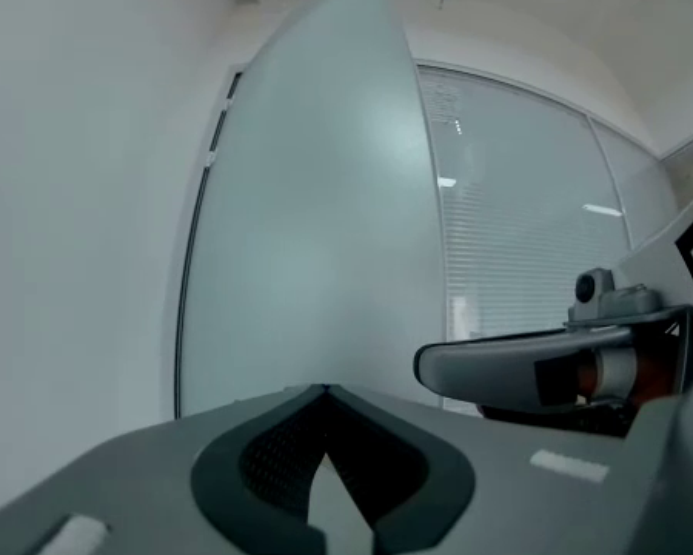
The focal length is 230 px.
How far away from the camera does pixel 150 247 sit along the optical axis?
2.166 feet

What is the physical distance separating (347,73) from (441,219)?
81.8cm

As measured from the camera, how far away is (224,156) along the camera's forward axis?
803 mm

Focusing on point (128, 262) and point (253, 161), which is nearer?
point (128, 262)

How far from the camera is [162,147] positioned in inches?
26.30

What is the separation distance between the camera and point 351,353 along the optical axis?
2.283 feet

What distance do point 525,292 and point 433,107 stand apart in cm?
81.6

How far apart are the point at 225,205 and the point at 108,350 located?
26.17 inches

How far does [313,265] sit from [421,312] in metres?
0.371

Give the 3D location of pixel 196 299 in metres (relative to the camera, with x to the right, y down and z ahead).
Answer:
(-0.525, 0.079, 0.716)

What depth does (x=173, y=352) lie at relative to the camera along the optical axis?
67.9cm

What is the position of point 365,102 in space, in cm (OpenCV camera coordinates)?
(9.5, -73.2, 84.7)

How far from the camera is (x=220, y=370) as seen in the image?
0.677m

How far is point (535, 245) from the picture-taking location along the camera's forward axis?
2.499 feet

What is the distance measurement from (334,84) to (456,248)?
87.6 cm

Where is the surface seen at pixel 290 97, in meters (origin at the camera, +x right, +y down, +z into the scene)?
(-0.229, -0.791, 0.853)

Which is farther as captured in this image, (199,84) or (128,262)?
(199,84)

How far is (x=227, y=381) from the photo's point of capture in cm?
67.2

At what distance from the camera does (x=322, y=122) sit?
826 mm

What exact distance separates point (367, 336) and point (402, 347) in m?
0.115
